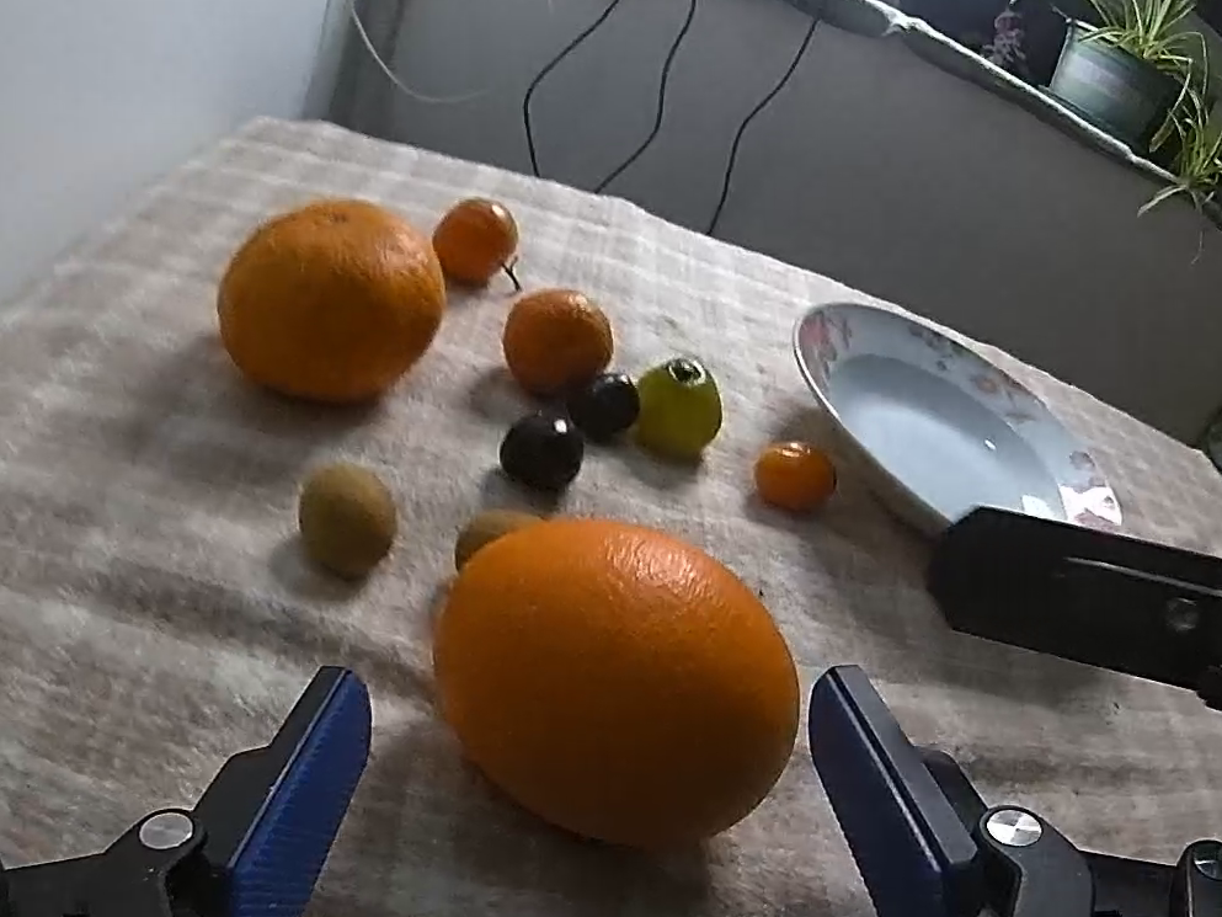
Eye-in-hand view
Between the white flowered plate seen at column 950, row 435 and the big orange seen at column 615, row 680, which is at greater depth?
That's the white flowered plate.
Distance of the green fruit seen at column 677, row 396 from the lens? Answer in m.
The green fruit seen at column 677, row 396 sits about 0.261 m away.
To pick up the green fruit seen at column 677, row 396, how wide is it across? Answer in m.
Around 0.029 m, I'd say.
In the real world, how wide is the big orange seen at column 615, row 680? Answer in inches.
Roughly 2.8 in.
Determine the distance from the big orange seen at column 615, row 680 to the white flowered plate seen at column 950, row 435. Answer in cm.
It's about 28.0 cm.
